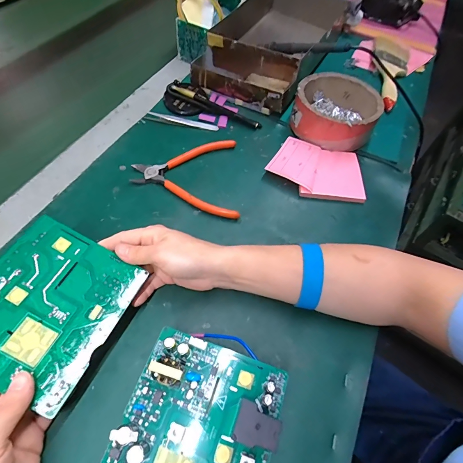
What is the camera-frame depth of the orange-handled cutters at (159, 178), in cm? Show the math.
Edges: (131, 165), (239, 216)
True size parallel to the image plane: about 15.8 cm
Size in pixels = sqrt((239 - 131)^2 + (216 - 165)^2) = 119 px
Focal length: about 300 px
Distance = focal length * true size / size in pixels = 300 * 15.8 / 119 = 39.8 cm
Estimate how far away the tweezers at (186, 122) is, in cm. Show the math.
Edges: (146, 115), (218, 128)
True size parallel to the image plane: about 11.2 cm
Size in pixels = sqrt((218 - 146)^2 + (128 - 115)^2) = 73 px
Distance = focal length * true size / size in pixels = 300 * 11.2 / 73 = 46.0 cm
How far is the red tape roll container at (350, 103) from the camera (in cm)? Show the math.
Edges: (291, 111), (383, 111)
True size parallel to the image plane: about 13.9 cm
Size in pixels = 383 - 291 = 92 px
Distance = focal length * true size / size in pixels = 300 * 13.9 / 92 = 45.3 cm
